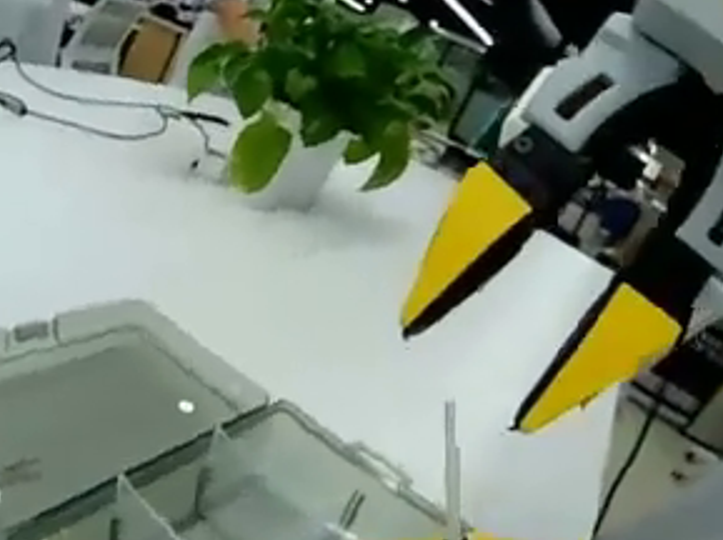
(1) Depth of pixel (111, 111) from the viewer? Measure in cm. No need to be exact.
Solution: About 79 centimetres.
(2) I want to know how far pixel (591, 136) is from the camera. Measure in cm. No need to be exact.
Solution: I'd say 14 centimetres.
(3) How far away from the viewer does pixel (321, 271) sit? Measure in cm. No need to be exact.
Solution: 56 centimetres, roughly.
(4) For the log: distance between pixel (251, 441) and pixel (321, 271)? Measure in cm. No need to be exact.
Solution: approx 33 centimetres
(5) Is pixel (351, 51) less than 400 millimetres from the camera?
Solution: nope
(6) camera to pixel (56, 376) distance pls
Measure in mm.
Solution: Depth: 225 millimetres.
